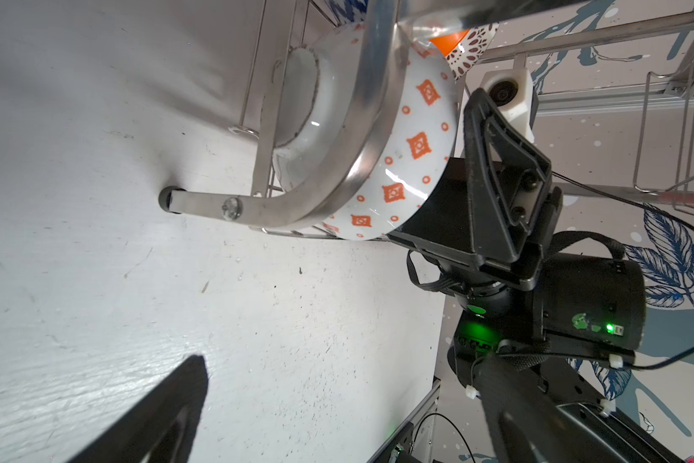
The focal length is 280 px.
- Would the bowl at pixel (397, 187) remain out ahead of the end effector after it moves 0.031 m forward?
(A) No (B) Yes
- (B)
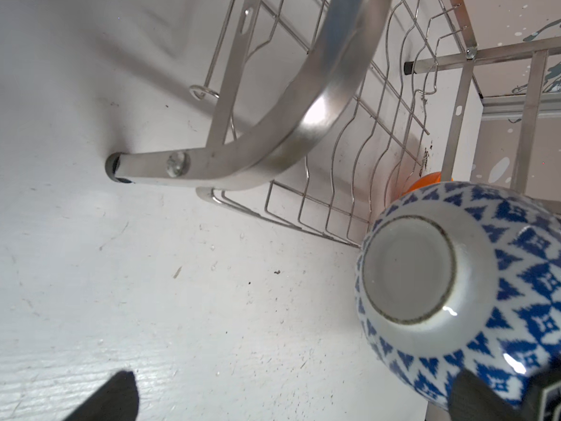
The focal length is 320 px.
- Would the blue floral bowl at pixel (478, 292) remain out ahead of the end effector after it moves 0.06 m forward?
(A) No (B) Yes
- (A)
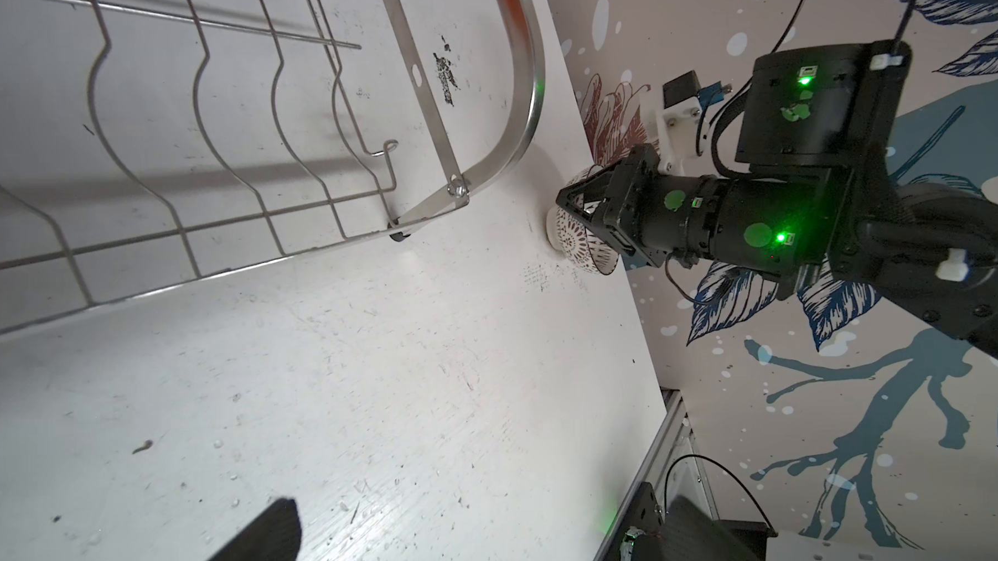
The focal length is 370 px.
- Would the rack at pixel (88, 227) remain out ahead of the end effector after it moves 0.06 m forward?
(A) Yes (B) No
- (A)
